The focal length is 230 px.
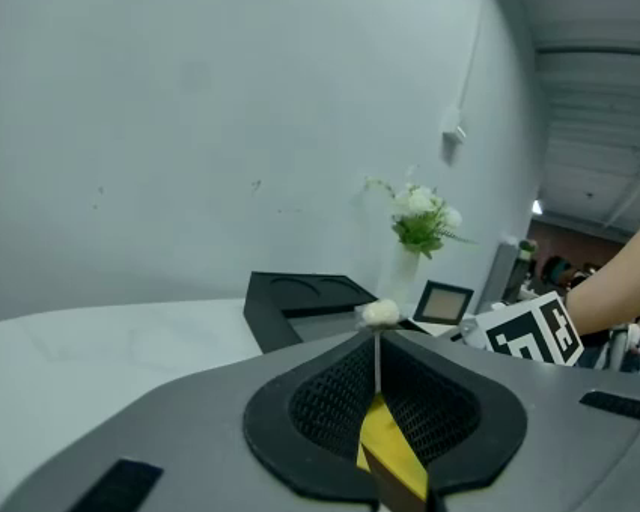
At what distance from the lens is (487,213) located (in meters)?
0.939

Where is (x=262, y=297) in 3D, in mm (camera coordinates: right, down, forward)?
(-81, 59, 330)

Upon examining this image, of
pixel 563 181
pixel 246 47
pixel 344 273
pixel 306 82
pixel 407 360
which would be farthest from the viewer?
pixel 563 181

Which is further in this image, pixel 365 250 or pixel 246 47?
pixel 365 250

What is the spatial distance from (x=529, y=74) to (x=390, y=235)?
1.582 m

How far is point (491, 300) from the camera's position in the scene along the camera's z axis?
4.090 ft

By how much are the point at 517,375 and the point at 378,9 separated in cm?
65.7

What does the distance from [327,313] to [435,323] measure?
367mm

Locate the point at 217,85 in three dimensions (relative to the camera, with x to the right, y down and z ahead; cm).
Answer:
(-17.5, -25.7, 29.5)

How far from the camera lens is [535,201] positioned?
1584 mm

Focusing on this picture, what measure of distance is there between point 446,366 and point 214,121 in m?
0.412

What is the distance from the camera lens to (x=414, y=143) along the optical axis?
0.533m

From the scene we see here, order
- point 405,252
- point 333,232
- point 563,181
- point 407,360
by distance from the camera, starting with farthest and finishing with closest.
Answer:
point 563,181
point 333,232
point 405,252
point 407,360

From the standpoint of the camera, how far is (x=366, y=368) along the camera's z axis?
0.328 ft

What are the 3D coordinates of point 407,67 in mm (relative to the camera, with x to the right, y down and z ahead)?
(201, -476, 424)

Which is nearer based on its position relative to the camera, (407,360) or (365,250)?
(407,360)

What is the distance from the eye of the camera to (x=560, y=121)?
4.122 feet

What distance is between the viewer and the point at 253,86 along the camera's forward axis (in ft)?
1.045

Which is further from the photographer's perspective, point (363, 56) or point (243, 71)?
point (363, 56)

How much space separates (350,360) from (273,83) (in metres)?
0.422

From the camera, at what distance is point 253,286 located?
36.4 cm

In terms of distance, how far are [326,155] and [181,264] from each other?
332mm

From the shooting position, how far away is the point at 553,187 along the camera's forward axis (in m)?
2.388
